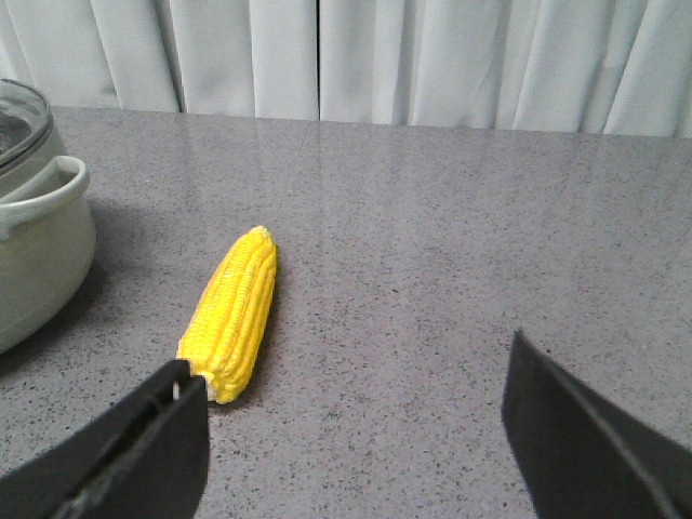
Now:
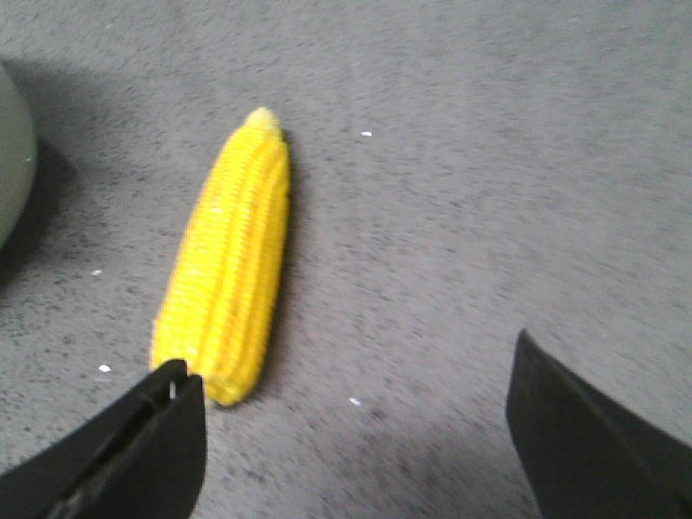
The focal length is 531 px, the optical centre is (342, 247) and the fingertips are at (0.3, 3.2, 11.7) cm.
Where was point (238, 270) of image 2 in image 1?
[241, 308]
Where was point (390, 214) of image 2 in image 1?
[348, 296]
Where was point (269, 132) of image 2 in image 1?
[265, 238]
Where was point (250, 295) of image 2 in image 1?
[248, 325]
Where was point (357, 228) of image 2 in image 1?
[324, 304]
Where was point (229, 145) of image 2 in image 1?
[238, 242]
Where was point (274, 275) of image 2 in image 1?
[264, 318]
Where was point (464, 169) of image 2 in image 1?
[402, 270]
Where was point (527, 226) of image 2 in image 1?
[444, 304]
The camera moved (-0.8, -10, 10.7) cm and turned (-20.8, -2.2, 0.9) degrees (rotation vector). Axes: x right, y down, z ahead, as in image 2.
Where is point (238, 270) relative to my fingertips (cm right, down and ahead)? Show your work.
Match in image 1: (241, 308)
Lens distortion: small
Without the rotation = (241, 308) rotated by (20.8, 2.2, -0.9) degrees = (259, 114)
Shift in y = 114 - 270 = -156 px
Pixels from centre = 114 - 247 = -133 px
Depth = (focal length · move down - pixels from centre · move ahead) / shift = (531 · (-10) - (-133) · 10.7) / (-156) = (-5310 - (-1423.1)) / (-156) = -3886.9 / (-156) = 24.9 cm
Right of the camera = (x - centre x) · depth / focal length = (238 - 342) · 24.9 / 531 = -4.9 cm
Down from the camera = (y - centre y) · depth / focal length = (270 - 247) · 24.9 / 531 = 1.1 cm
From the fingertips = (right, down, depth) - fingertips = (-4.9, 1.1, 24.9) - (0.3, 3.2, 11.7) = (-5.2, -2.1, 13.2) cm
Between the fingers? no
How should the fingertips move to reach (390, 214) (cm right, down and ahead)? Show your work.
Match in image 1: (348, 296)
Lens distortion: small
Without the rotation = (348, 296) rotated by (20.8, 2.2, -0.9) degrees = (368, 99)
Shift in y = 99 - 214 = -115 px
Pixels from centre = 99 - 247 = -148 px
Depth = (focal length · move down - pixels from centre · move ahead) / shift = (531 · (-10) - (-148) · 10.7) / (-115) = (-5310 - (-1583.6)) / (-115) = -3726.4 / (-115) = 32.4 cm
Right of the camera = (x - centre x) · depth / focal length = (390 - 342) · 32.4 / 531 = 2.9 cm
Down from the camera = (y - centre y) · depth / focal length = (214 - 247) · 32.4 / 531 = -2.0 cm
From the fingertips = (right, down, depth) - fingertips = (2.9, -2.0, 32.4) - (0.3, 3.2, 11.7) = (2.6, -5.2, 20.7) cm
Between the fingers? no
